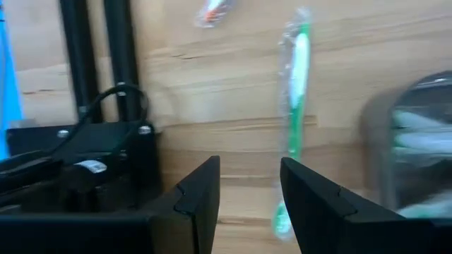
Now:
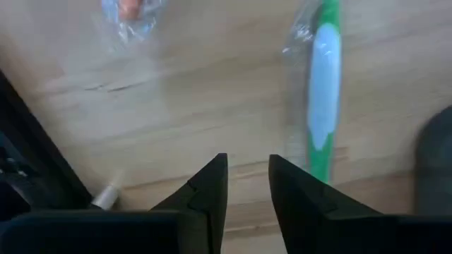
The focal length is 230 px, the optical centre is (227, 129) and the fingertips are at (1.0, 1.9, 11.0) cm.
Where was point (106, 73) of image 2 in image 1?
[186, 48]
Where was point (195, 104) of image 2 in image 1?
[225, 73]
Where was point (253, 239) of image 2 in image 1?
[246, 189]
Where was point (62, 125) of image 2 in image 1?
[152, 75]
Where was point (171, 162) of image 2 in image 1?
[203, 110]
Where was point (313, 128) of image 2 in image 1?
[292, 99]
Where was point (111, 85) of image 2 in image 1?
[186, 55]
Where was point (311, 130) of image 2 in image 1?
[290, 100]
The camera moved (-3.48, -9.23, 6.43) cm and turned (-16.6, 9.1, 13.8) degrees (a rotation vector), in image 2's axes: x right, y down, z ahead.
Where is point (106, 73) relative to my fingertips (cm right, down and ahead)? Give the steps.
Same point in image 1: (186, 48)
Lens distortion: small
With the camera's turn undone = (186, 48) rotated by (16.6, -9.1, -13.8) degrees = (105, -24)
Disparity in y = -24 − 73 = -97 px
Pixels from centre = -24 − 129 = -153 px
Depth = (focal length × move down − pixels from centre × move ahead) / disparity = (230 × (-9.23) − (-153) × 6.43) / (-97) = (-2122.9 − (-983.79)) / (-97) = -1139.11 / (-97) = 11.7 cm
Right of the camera = (x − centre x) × depth / focal length = (106 − 227) × 11.7 / 230 = -6.2 cm
Down from the camera = (y − centre y) × depth / focal length = (73 − 129) × 11.7 / 230 = -2.8 cm
From the fingertips = (right, down, depth) − fingertips = (-6.2, -2.8, 11.7) − (1.0, 1.9, 11.0) = (-7.2, -4.7, 0.7) cm
Is that point where the fingertips would close? no
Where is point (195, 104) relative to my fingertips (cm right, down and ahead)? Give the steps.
Same point in image 1: (225, 73)
Lens distortion: small
With the camera's turn undone = (225, 73) rotated by (16.6, -9.1, -13.8) degrees = (161, 1)
Disparity in y = 1 − 104 = -103 px
Pixels from centre = 1 − 129 = -128 px
Depth = (focal length × move down − pixels from centre × move ahead) / disparity = (230 × (-9.23) − (-128) × 6.43) / (-103) = (-2122.9 − (-823.04)) / (-103) = -1299.86 / (-103) = 12.6 cm
Right of the camera = (x − centre x) × depth / focal length = (195 − 227) × 12.6 / 230 = -1.8 cm
Down from the camera = (y − centre y) × depth / focal length = (104 − 129) × 12.6 / 230 = -1.4 cm
From the fingertips = (right, down, depth) − fingertips = (-1.8, -1.4, 12.6) − (1.0, 1.9, 11.0) = (-2.8, -3.3, 1.6) cm
Is that point where the fingertips would close? no
